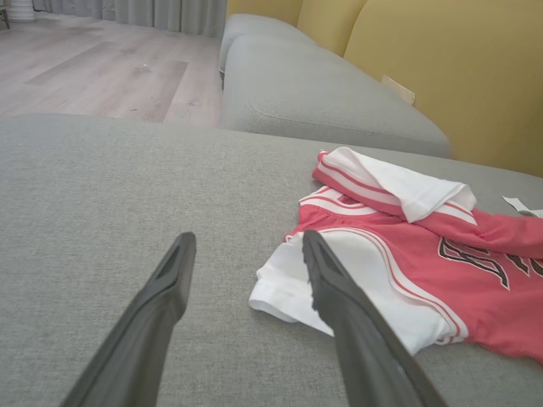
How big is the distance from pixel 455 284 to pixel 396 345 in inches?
8.08

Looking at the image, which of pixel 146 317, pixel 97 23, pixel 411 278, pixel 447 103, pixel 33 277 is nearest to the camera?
pixel 146 317

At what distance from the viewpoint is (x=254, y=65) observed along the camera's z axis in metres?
0.884

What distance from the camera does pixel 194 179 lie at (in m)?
0.275

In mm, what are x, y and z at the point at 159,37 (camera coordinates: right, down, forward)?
(-1102, -1637, 2664)

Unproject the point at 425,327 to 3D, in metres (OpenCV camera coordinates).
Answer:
(0.098, 0.079, 0.178)

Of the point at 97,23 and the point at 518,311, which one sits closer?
the point at 518,311

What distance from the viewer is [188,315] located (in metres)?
0.166

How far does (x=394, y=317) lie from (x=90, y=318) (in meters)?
0.188

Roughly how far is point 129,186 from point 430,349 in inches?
10.68

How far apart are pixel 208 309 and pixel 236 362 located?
36 mm

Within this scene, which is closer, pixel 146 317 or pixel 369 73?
pixel 146 317

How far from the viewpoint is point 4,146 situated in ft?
0.884

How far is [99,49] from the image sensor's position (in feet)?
6.429

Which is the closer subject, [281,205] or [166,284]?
[166,284]

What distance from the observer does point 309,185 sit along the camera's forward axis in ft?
1.013

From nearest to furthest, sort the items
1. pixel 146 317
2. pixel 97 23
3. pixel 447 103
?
pixel 146 317 < pixel 447 103 < pixel 97 23

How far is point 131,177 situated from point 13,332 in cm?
15.9

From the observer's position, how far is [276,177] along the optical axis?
30.8 centimetres

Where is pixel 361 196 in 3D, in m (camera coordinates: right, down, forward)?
(0.088, -0.006, 0.283)

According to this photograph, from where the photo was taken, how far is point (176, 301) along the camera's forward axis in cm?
7.8

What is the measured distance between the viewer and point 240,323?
0.559ft

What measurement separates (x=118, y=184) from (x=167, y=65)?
80.42 inches
